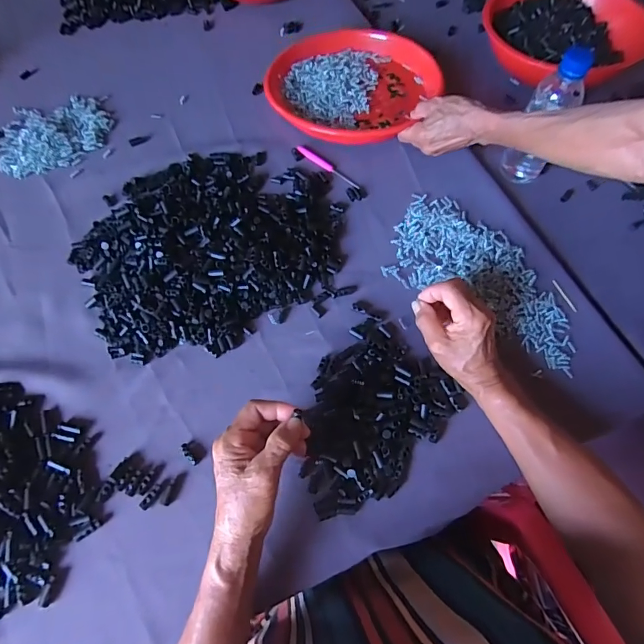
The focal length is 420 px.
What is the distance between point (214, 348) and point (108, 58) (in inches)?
21.37

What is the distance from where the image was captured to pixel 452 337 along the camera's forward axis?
0.42 meters

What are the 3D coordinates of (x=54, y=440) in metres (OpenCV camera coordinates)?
(-0.267, 0.119, 0.426)

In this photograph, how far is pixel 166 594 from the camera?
0.38 m

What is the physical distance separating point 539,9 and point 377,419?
2.371ft

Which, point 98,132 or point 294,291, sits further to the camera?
point 98,132

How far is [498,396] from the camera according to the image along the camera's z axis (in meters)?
0.42

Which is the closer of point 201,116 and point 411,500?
point 411,500

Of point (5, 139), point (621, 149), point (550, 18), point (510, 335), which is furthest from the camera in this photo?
point (550, 18)

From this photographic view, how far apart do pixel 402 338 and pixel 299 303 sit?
0.417ft

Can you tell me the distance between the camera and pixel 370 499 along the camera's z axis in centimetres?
40.9

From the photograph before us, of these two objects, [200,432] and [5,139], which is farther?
[5,139]

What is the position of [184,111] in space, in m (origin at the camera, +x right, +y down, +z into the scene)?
(-0.206, -0.316, 0.636)

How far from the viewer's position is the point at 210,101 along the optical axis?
644mm

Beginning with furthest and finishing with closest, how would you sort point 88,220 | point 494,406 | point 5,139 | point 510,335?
point 5,139, point 88,220, point 510,335, point 494,406

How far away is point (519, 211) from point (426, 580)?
468 mm

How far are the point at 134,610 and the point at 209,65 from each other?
0.73m

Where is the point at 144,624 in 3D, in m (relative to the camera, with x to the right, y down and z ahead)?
(-0.156, 0.267, 0.372)

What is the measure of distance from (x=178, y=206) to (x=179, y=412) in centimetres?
25.2

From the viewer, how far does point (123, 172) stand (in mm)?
581

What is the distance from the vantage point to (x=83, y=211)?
549mm

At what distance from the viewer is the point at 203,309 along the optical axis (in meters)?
0.47

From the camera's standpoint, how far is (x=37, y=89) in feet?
2.13
